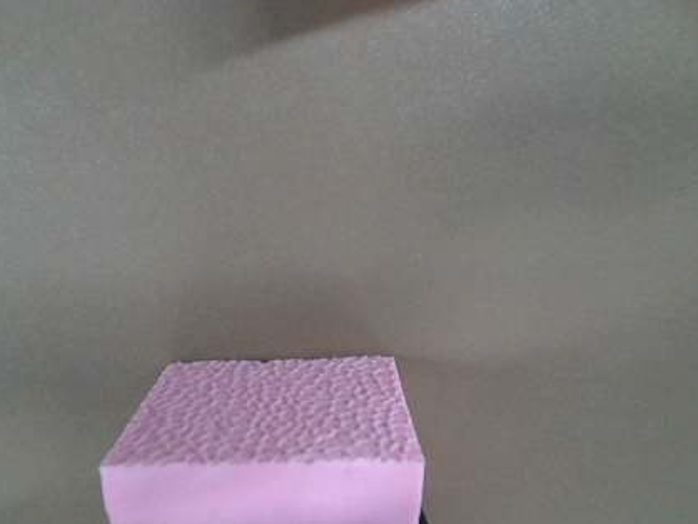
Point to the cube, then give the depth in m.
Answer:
(264, 523), 0.118 m

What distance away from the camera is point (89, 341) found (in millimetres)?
171

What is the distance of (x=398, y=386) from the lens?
0.496 ft

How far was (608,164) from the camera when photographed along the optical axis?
6.61 inches

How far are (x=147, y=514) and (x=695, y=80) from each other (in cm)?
16.1

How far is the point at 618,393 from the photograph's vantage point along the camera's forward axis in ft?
0.585

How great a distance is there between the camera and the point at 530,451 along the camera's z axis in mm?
180

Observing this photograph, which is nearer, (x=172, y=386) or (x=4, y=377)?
(x=172, y=386)

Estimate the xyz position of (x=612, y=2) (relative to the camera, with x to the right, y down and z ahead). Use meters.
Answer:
(0.064, -0.063, 0.161)

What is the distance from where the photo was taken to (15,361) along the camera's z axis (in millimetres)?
171

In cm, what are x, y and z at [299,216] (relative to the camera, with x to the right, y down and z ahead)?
(-1.3, -1.2, 16.7)

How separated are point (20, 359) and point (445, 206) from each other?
121 mm

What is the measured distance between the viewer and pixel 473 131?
0.165 metres

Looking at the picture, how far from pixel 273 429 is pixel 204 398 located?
23 mm

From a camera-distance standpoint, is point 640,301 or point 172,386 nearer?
point 172,386

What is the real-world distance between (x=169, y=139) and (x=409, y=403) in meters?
0.094

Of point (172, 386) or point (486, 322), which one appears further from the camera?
point (486, 322)

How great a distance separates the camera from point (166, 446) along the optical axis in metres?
0.121
